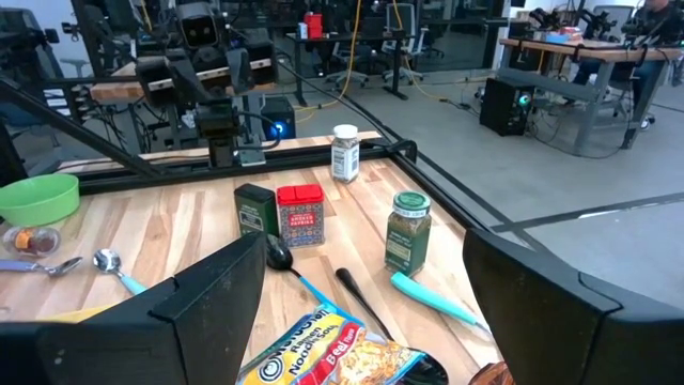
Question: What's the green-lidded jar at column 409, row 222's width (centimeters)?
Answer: Close to 5.1 cm.

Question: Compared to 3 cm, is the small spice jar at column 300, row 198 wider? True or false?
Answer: true

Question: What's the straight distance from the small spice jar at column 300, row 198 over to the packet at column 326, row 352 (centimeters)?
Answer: They're about 22.7 cm apart.

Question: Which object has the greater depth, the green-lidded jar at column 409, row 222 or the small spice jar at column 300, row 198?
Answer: The small spice jar.

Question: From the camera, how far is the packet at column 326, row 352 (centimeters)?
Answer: About 30.1 cm from the camera.

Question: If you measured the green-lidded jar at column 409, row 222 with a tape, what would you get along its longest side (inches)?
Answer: Around 4.2 in, longest side.

